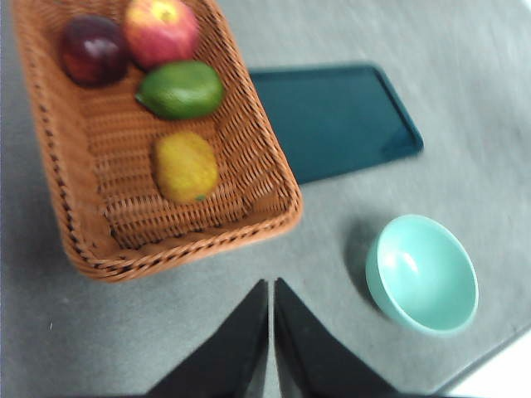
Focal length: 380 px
Depth-wise, along the approach, the red apple at [161, 32] lies in front of the fingers by 289 millimetres.
The lateral offset of the green fruit at [180, 89] from the gripper fingertips is 87 millimetres left.
The z-distance from the camera to the dark plum at [93, 50] is 335 millimetres.
To aim the arm at the dark plum at [93, 50], jog it 159 millimetres left and 77 millimetres up.
The remaining forward travel before the fingers are even with the green fruit at [180, 89] is 266 millimetres.
From the end effector fingertips to the plate at [332, 120] it is 397 millimetres.
The yellow fruit at [184, 166] lies ahead of the gripper tips, along the gripper axis, by 213 millimetres.
Per the wrist feed, pointing the jaws at the green fruit at [180, 89] needs a move up.
